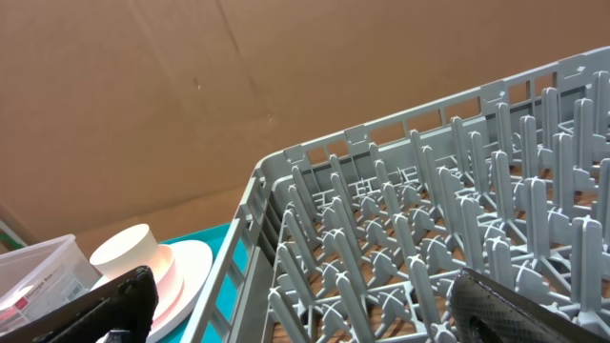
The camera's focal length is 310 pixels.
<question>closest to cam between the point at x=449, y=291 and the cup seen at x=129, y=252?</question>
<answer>the point at x=449, y=291</answer>
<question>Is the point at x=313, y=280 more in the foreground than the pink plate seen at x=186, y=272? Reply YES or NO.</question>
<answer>YES</answer>
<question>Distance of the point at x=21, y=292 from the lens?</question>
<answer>roughly 0.384 metres</answer>
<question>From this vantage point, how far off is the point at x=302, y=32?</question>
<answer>roughly 0.522 metres</answer>
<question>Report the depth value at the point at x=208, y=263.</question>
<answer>roughly 0.403 metres</answer>
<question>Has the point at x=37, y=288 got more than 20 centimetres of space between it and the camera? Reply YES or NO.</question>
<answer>YES</answer>
